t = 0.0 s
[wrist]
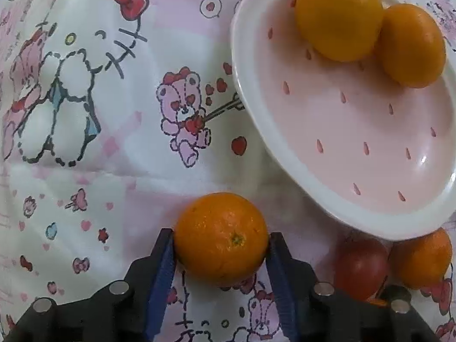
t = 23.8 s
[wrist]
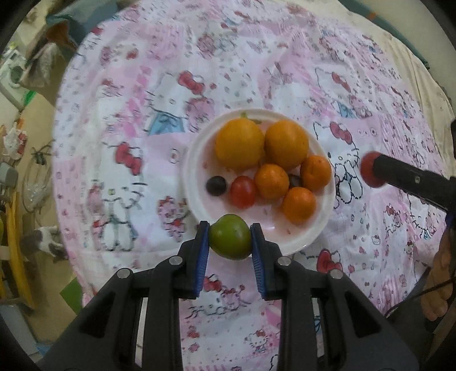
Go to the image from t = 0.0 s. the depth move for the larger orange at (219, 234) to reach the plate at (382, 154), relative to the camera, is farther
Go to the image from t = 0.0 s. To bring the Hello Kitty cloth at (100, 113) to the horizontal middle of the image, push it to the right.
